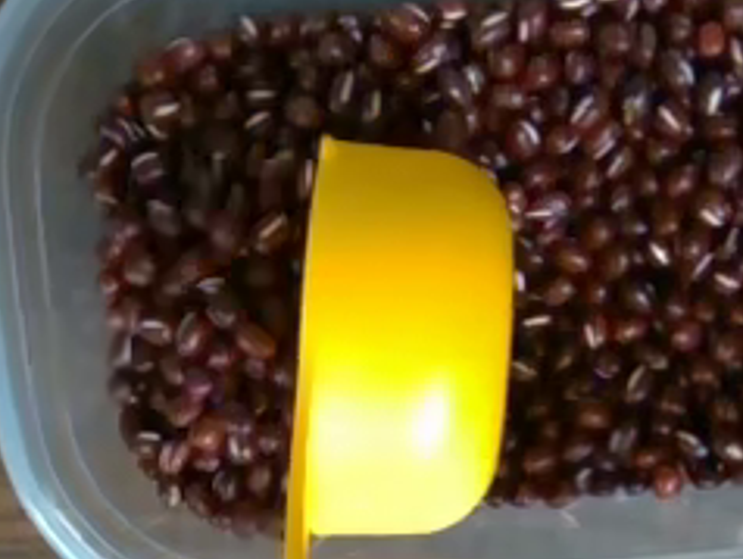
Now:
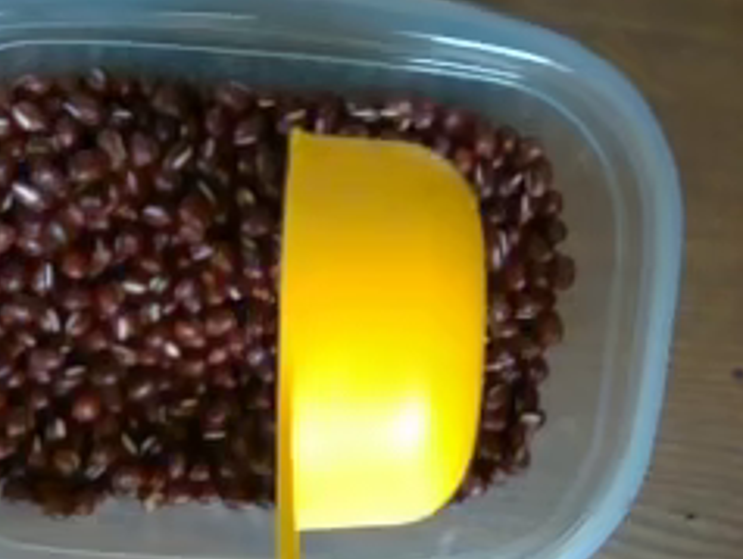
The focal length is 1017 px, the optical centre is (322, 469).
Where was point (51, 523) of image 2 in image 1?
[253, 542]
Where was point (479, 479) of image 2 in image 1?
out of view
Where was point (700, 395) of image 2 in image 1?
out of view
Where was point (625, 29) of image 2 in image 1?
out of view
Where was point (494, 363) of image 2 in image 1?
out of view
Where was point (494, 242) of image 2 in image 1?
out of view
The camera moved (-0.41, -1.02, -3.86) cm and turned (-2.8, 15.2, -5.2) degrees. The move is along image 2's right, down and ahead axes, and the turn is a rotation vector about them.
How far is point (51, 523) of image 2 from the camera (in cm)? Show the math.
In image 1: (253, 542)
Lens distortion: small
Without the rotation = (253, 542) rotated by (2.8, -15.2, 5.2) degrees = (-34, 475)
Disparity in x = -34 − 51 = -85 px
Pixels from centre = -34 − 322 = -356 px
Depth = (focal length × move right − pixels from centre × move ahead) ÷ disparity = (1017 × (-0.41) − (-356) × (-3.86)) ÷ (-85) = (-416.97 − 1374.16) ÷ (-85) = -1791.13 ÷ (-85) = 21.1 cm
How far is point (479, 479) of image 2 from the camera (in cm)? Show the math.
In image 1: out of view, so can't triangulate
Depth ≈ 24.0 cm
